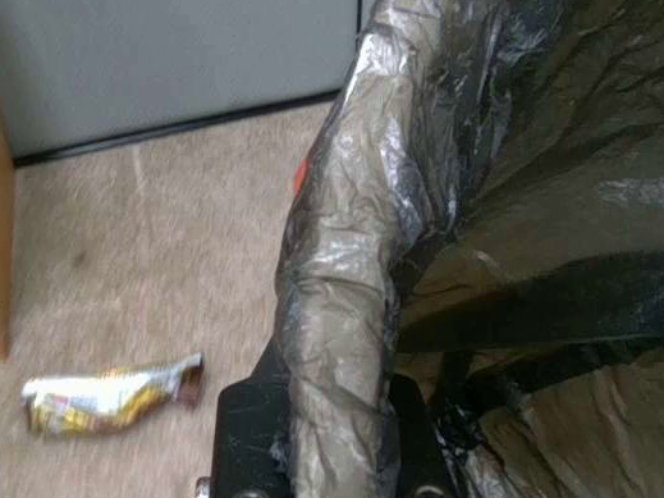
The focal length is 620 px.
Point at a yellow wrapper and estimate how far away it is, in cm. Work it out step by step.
Pixel: (108, 396)
Edges: (26, 413), (200, 386)
Apparent size = sqrt((200 - 26)**2 + (413 - 386)**2) = 176 px
Actual size ~ 20.5 cm
Depth = focal length * actual size / apparent size = 620 * 20.5 / 176 = 72.2 cm
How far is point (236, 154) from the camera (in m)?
1.010
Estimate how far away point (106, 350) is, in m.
0.804
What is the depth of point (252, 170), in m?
0.980
